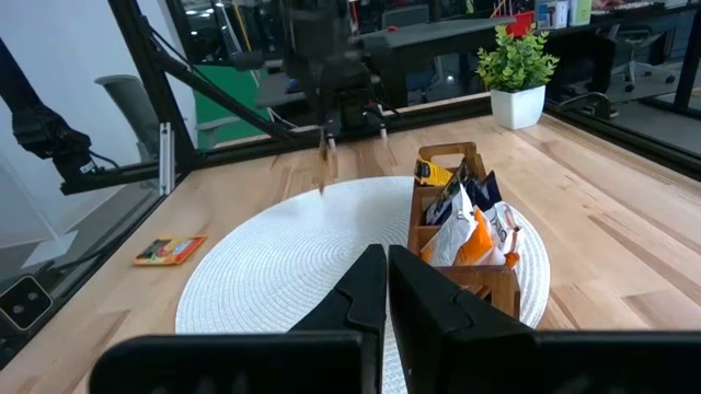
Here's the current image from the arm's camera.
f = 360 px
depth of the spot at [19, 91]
Looks like 61.4 centimetres.
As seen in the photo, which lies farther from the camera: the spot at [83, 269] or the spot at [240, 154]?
It's the spot at [240, 154].
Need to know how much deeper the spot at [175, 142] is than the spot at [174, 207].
11.9 centimetres.
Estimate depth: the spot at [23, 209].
It's roughly 236.3 centimetres from the lens.
